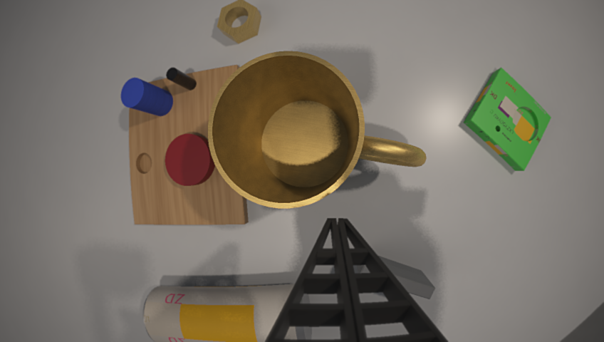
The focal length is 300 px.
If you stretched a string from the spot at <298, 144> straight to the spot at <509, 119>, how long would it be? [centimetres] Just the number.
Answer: 17.4
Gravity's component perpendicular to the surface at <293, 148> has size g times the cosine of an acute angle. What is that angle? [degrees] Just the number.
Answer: 0
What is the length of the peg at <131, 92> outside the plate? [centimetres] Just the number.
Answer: 4.4
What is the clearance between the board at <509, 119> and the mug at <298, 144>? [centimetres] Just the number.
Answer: 6.6
